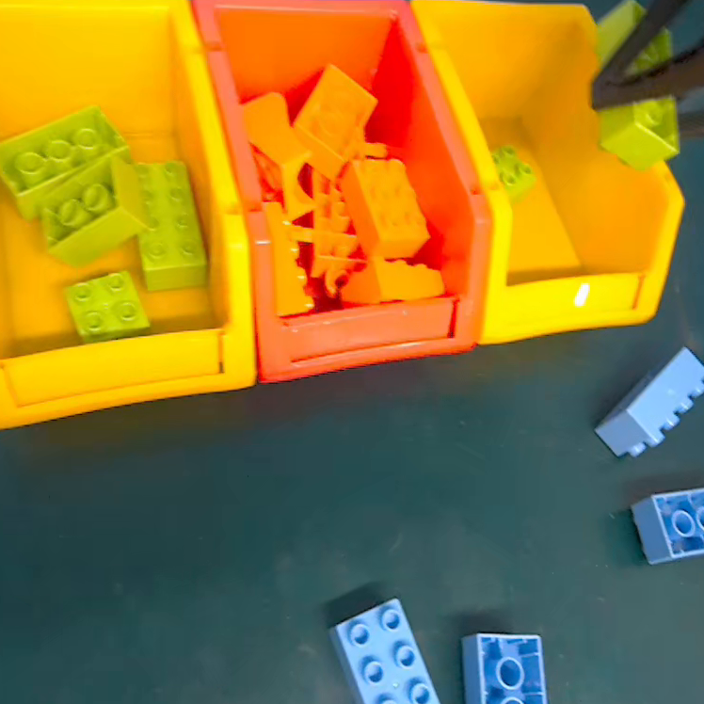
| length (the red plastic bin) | 179 mm |
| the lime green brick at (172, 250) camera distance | 320 mm |
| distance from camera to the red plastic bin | 331 mm |
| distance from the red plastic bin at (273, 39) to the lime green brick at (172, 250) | 118 mm |
